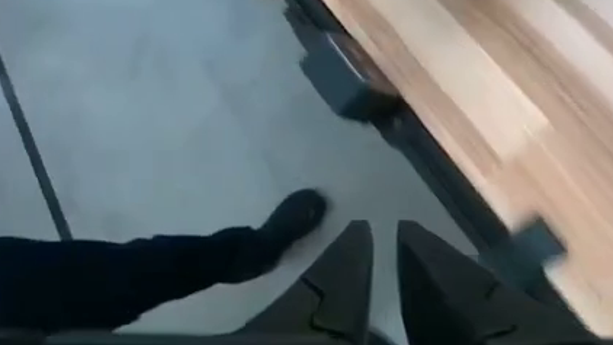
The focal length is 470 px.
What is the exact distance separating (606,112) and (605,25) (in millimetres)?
46

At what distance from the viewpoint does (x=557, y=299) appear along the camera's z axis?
0.803 ft

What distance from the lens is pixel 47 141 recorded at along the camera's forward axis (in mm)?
2074

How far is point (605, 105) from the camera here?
234 mm

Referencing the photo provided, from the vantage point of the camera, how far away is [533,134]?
0.830 ft

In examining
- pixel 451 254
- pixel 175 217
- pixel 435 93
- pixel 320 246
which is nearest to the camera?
pixel 451 254

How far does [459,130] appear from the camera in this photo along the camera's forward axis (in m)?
0.276

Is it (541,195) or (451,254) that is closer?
(451,254)

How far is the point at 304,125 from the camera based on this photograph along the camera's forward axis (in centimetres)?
137.5

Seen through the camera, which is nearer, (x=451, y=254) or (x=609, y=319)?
(x=451, y=254)

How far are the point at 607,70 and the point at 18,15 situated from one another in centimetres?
259.1

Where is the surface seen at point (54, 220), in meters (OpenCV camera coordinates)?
(-1.036, 0.196, 2.025)

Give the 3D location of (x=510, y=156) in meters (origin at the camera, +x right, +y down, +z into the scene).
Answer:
(0.116, -0.009, 0.260)

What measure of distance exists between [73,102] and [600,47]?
2.078 meters

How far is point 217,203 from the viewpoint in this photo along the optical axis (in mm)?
1544

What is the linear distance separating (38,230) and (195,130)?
3.204ft

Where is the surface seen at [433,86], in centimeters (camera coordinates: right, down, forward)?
(7.9, -5.3, 28.6)

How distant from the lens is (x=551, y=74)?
24.9cm

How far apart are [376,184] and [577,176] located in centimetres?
100.6

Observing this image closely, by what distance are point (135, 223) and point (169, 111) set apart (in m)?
0.423

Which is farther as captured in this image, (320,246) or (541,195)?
(320,246)

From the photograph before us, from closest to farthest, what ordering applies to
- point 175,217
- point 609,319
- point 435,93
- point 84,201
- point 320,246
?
point 609,319 → point 435,93 → point 320,246 → point 175,217 → point 84,201

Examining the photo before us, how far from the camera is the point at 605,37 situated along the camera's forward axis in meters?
0.235
